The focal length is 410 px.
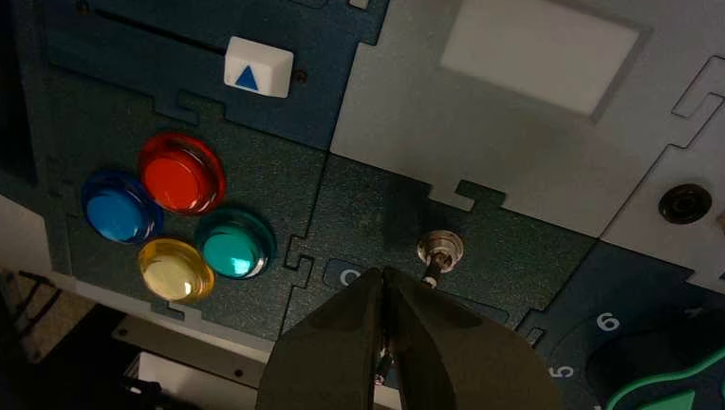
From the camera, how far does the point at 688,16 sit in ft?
0.350

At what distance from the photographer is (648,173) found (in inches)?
5.00

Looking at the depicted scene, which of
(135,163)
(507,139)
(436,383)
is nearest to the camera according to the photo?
(436,383)

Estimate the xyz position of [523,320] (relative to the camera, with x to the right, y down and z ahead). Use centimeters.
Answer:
(6.5, 4.6, 16.2)

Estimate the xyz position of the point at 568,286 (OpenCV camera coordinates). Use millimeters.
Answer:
(77, 30, 151)

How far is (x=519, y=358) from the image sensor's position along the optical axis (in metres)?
0.074

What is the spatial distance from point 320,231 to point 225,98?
0.192 feet

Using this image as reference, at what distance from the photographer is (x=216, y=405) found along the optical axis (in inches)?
18.49

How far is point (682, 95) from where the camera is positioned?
0.115m

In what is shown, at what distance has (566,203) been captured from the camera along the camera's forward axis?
0.136 metres

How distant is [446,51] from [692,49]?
65mm

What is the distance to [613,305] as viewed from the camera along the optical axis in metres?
0.152

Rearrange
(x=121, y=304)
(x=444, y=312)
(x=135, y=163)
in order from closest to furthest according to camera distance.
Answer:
(x=444, y=312)
(x=135, y=163)
(x=121, y=304)

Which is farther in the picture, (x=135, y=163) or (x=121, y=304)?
(x=121, y=304)

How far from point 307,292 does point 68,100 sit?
0.379 feet

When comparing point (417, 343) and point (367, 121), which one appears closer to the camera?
point (417, 343)

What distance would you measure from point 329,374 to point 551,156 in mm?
99

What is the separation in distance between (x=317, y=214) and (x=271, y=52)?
0.059m

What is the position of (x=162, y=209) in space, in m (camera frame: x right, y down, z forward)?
(-0.081, 0.002, 0.162)

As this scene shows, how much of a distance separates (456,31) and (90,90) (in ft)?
0.414

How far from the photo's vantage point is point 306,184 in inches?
5.79

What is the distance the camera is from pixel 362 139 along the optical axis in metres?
0.136

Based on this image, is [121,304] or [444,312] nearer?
[444,312]
